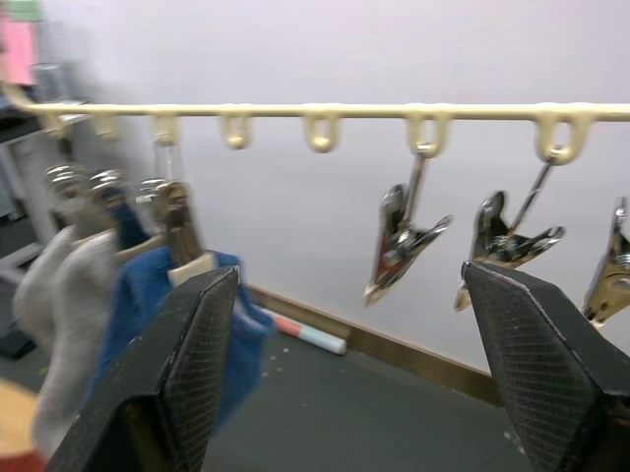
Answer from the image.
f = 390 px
Find the real distance, not the image one, between point (567, 432) and point (514, 380). Report lengths in metres. Number only. 0.016
what depth is point (517, 317) at
Report lengths in metres. Number only. 0.079
How far is point (517, 317) to point (473, 295)? Report lengths in metres. Number only. 0.025
In this picture, how far from the camera is point (473, 295)? Report lengths in metres. Number only. 0.104
Say whether point (514, 380) is located less than 0.2 m from the camera that shot this. Yes
How far away does point (500, 374) sit from the point where this was shot? Report lengths in metres. Number only. 0.086
